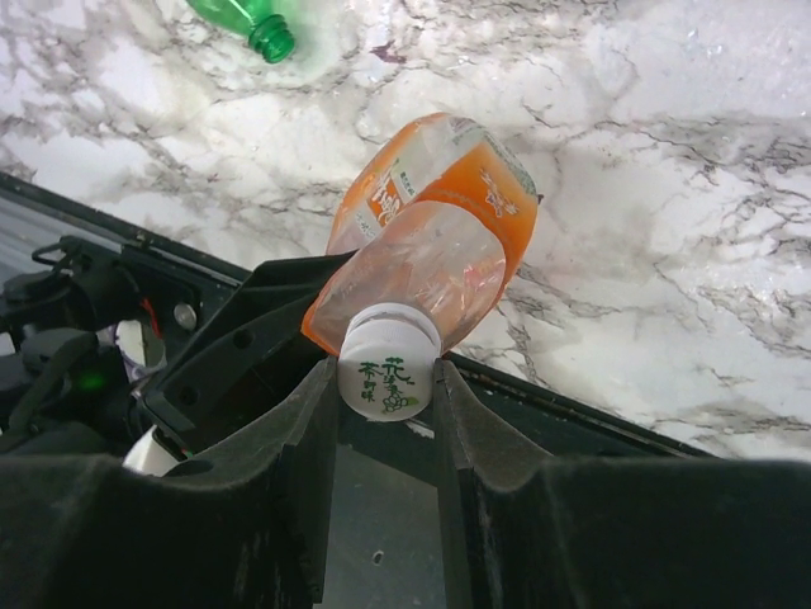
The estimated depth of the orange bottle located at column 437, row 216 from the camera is 18.2 centimeters.
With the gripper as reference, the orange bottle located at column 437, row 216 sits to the right.
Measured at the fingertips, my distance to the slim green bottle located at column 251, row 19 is 31.0 centimeters.
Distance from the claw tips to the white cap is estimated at 1.1 centimeters.
